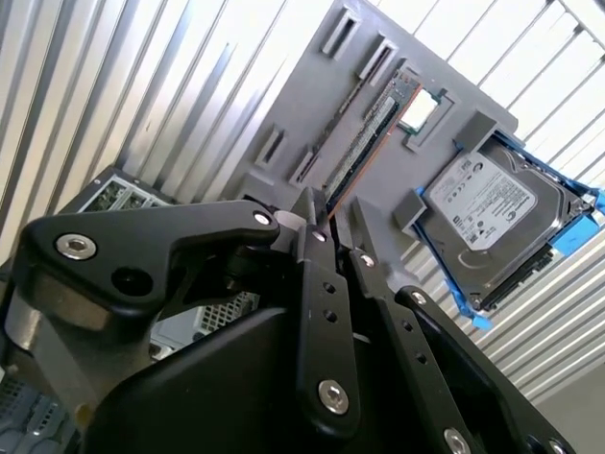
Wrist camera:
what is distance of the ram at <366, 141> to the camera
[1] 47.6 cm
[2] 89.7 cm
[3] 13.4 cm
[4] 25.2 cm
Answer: 3
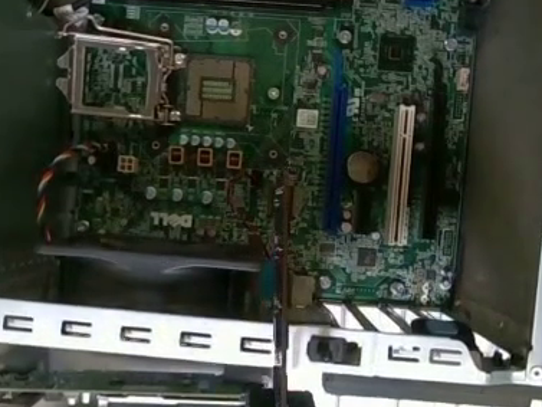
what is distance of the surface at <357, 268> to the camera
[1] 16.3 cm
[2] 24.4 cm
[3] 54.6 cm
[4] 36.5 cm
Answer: 4
